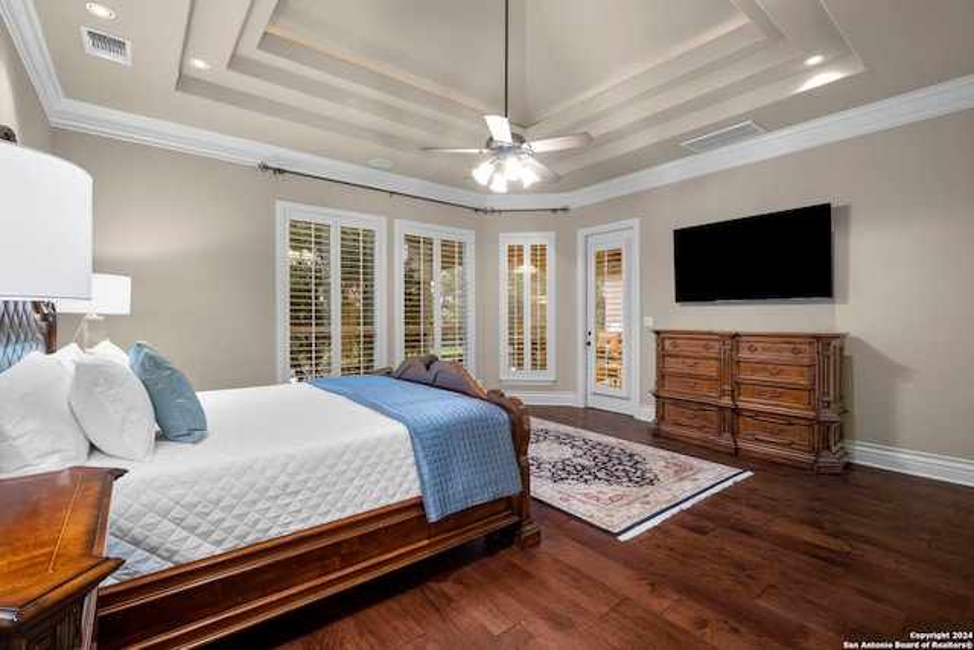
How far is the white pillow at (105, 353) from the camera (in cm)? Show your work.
Endpoints: (85, 348), (129, 365)
Actual size ≈ 25.2 cm
Size in the image = √((129 - 85)² + (365 - 348)²) = 47 px
Focal length ≈ 450 px
Distance = focal length · actual size / size in the image = 450 · 25.2 / 47 = 241.3 cm
